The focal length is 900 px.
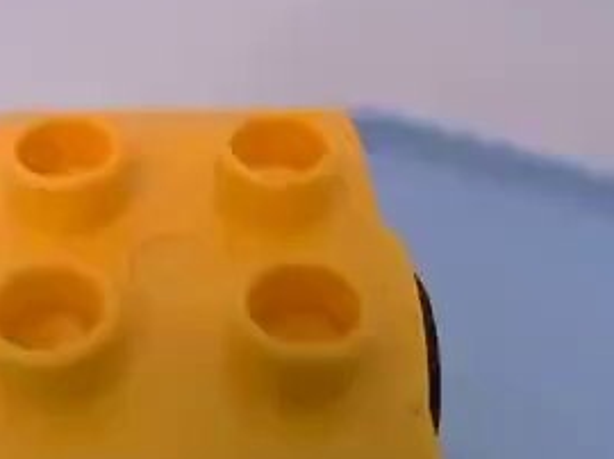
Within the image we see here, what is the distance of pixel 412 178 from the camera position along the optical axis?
0.258 m

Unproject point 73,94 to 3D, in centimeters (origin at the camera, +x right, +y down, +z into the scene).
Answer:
(-6.6, -3.8, 24.9)

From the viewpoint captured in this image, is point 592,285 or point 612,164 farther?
point 612,164

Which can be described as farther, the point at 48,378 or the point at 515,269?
the point at 515,269

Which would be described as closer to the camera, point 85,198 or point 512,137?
point 85,198

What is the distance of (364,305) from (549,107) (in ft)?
0.739

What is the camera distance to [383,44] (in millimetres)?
281

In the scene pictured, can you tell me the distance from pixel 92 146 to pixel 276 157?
1.8 centimetres

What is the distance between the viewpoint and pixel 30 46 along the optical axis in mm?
252

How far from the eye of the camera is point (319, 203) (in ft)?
0.265

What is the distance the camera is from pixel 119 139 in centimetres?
8.2

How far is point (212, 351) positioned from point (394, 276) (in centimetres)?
1.8

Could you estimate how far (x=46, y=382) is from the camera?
66 mm

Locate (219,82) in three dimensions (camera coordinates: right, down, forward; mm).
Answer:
(-26, -42, 261)

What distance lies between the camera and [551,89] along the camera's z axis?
0.289m

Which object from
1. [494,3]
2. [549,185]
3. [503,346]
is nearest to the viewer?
[503,346]

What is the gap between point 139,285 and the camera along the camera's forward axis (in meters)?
0.075

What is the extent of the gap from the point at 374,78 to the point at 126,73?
0.243 ft

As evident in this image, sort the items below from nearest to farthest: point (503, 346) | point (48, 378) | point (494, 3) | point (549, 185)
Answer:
point (48, 378) → point (503, 346) → point (549, 185) → point (494, 3)

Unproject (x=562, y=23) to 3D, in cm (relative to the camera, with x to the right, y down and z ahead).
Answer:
(8.0, -6.5, 30.1)

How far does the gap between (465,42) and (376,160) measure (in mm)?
57

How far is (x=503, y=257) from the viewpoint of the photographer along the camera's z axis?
254 millimetres

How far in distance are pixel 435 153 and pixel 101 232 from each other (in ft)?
0.643
